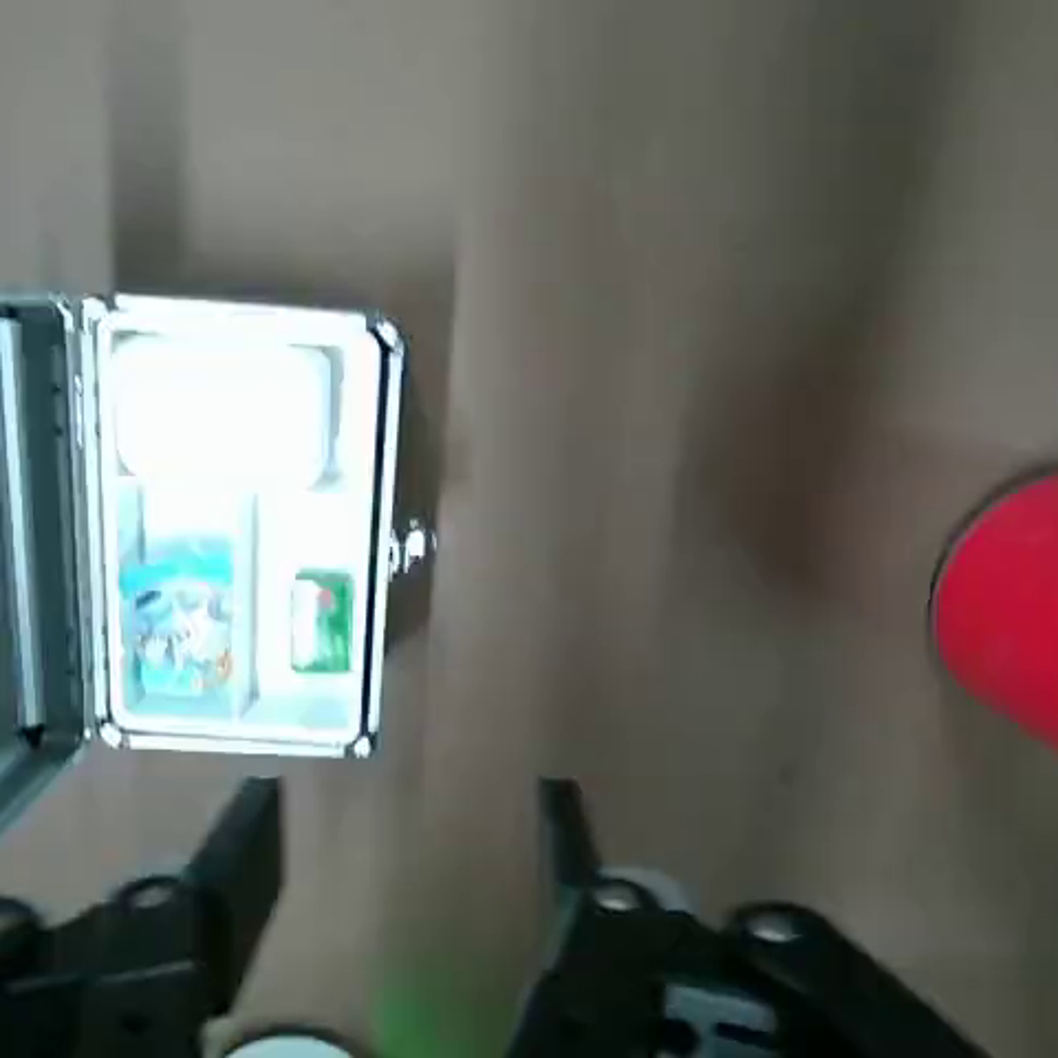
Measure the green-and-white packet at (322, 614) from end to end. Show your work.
Actual span ≈ 6.3 cm
Edges: (322, 569), (322, 673)
Apparent span = 673 − 569 = 104 px
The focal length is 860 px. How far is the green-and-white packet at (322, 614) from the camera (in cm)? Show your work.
Distance from the camera = focal length × actual span ÷ apparent span = 860 × 6.3 ÷ 104 = 52.1 cm
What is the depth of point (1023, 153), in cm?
54.0
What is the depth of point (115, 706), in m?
0.492
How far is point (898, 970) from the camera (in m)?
0.729
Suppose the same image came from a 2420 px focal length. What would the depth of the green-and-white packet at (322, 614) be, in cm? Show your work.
Distance from the camera = focal length × actual span ÷ apparent span = 2420 × 6.3 ÷ 104 = 146.6 cm
